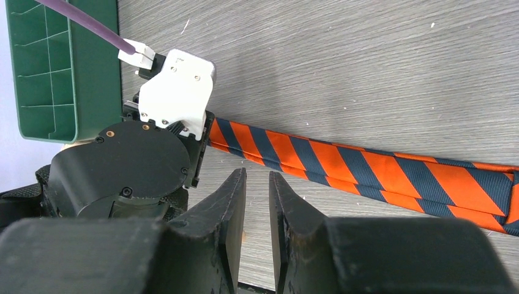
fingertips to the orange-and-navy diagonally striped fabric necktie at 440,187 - 184mm
